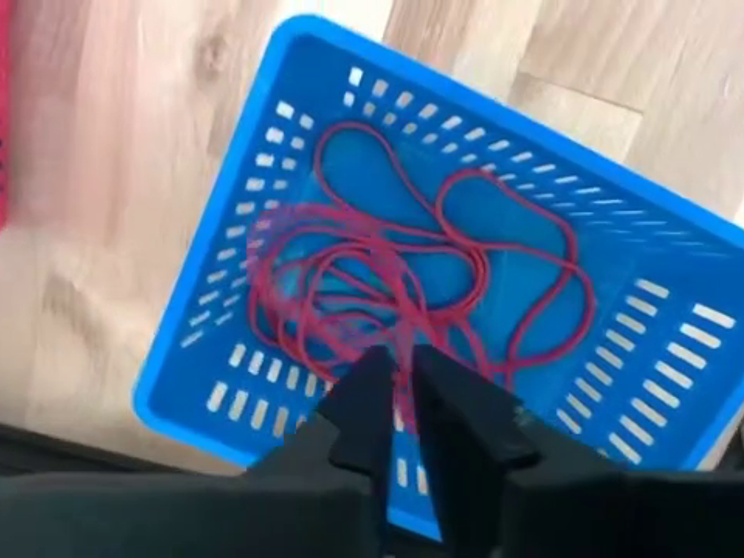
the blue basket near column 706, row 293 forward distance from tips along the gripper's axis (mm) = 44
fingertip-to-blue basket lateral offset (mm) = right by 97
